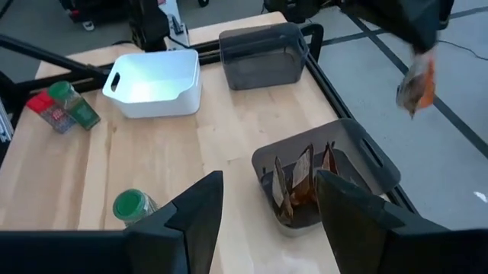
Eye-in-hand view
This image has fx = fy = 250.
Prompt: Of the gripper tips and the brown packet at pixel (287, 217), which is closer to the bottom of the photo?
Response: The brown packet at pixel (287, 217) is nearer the bottom of the photo than the gripper tips.

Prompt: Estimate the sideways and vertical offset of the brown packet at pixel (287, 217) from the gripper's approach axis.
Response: Aligning the claw with the brown packet at pixel (287, 217) in the tool frame takes 4.7 centimeters to the right and 16.5 centimeters down.

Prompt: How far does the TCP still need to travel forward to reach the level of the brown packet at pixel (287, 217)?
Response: The remaining forward travel before the fingers are even with the brown packet at pixel (287, 217) is 18.2 centimeters.

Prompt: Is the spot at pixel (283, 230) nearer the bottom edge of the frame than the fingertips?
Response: Yes.

